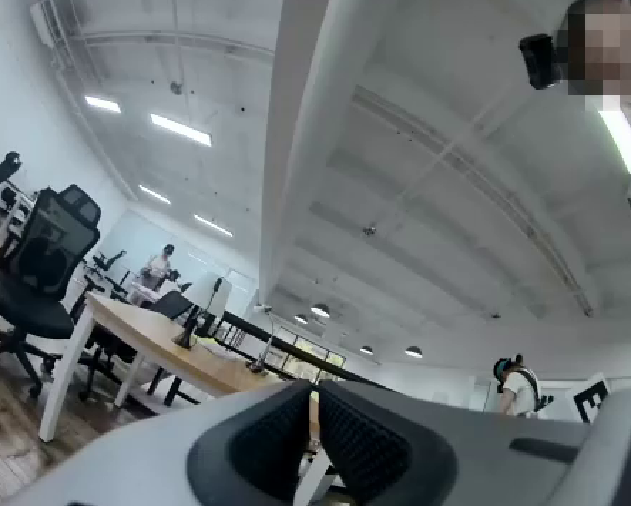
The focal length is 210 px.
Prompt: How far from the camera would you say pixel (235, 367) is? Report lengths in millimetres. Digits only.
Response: 1043

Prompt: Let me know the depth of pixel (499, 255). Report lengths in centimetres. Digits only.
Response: 297

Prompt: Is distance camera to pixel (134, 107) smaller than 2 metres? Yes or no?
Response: no

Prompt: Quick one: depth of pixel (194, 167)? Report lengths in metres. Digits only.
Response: 4.58

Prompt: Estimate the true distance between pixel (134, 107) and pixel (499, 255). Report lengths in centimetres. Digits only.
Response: 729

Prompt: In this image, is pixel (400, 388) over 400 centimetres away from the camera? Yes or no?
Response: yes

